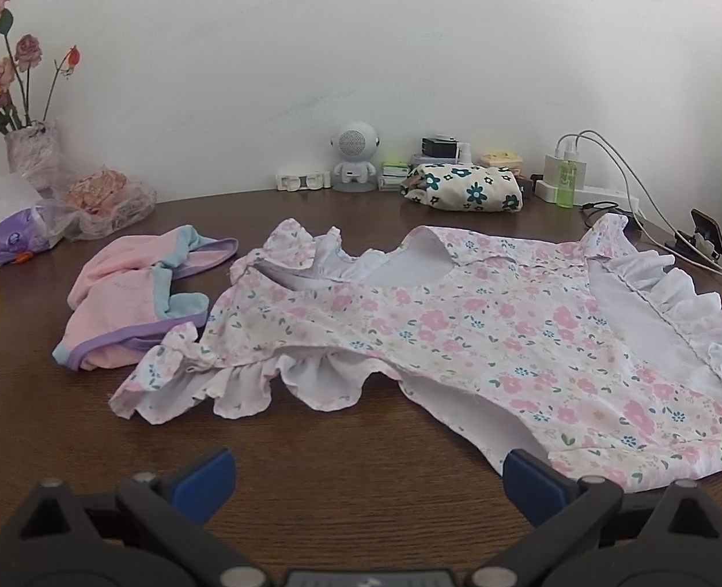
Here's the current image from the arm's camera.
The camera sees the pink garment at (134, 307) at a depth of 31.7 centimetres.
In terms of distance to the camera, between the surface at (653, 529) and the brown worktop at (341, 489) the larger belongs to the brown worktop at (341, 489).
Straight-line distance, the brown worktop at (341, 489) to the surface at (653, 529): 16.1 centimetres.
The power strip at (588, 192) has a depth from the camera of 72.3 centimetres.
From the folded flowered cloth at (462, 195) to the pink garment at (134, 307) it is 46.5 centimetres.
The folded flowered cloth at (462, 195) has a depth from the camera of 60.5 centimetres.
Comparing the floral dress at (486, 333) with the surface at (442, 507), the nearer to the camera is the surface at (442, 507).
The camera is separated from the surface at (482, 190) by 60.4 centimetres.
